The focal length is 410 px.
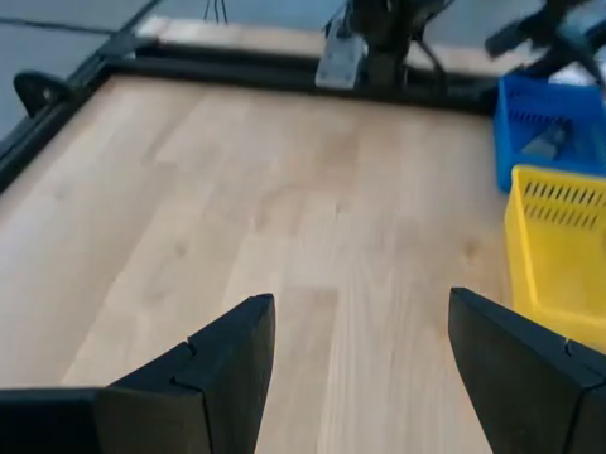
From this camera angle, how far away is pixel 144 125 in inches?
19.51

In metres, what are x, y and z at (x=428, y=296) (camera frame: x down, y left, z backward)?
(0.059, -0.106, -0.340)

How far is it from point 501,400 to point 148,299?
31.3 cm

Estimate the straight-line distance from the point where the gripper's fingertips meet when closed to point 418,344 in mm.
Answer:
228

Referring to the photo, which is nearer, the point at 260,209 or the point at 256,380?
the point at 256,380

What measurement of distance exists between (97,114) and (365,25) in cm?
33.8

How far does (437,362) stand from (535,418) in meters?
0.254

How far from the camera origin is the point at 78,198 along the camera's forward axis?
1.369ft

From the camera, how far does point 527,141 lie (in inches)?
18.25

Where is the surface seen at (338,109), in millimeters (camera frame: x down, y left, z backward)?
(-150, -46, -519)

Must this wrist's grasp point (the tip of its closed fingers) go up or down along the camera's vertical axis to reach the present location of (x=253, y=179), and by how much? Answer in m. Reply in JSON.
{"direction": "up", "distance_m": 0.070}

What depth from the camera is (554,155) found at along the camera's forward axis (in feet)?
1.430

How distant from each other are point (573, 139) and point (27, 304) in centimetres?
57.0

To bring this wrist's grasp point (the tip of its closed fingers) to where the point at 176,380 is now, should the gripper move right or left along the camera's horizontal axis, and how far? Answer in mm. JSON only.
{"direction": "left", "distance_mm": 34}

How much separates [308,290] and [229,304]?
2.62 inches

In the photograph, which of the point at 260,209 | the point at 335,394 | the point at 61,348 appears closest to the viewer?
the point at 335,394

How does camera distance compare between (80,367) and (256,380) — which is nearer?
(256,380)

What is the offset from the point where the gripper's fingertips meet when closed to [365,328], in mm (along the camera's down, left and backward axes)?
(60, -35, -213)

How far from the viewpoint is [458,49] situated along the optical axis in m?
0.621

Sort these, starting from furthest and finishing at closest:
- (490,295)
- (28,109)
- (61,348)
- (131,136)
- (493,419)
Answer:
(28,109), (131,136), (490,295), (61,348), (493,419)

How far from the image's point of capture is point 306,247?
0.375 meters

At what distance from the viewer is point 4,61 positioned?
2.310m

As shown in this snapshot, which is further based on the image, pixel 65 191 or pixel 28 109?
pixel 28 109

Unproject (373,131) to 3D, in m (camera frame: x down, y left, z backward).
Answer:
(-0.114, -0.084, -0.488)

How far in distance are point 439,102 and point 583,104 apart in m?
0.160

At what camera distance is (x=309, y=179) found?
433 millimetres

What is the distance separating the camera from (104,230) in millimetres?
390
